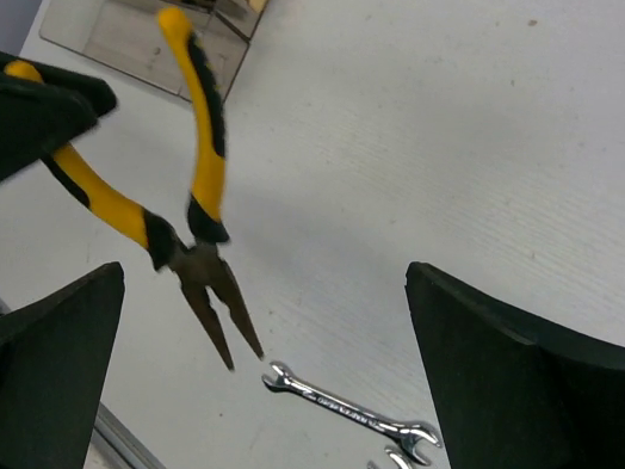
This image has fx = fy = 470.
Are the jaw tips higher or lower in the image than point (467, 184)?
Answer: Lower
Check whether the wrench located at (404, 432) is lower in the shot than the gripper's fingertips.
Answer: Yes
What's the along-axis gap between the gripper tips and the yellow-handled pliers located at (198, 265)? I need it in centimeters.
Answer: Around 3.6 centimeters
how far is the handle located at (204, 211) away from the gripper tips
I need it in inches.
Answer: Around 2.1 inches
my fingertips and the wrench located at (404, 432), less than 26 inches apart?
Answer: Yes
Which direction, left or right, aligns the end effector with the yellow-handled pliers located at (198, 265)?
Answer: Left
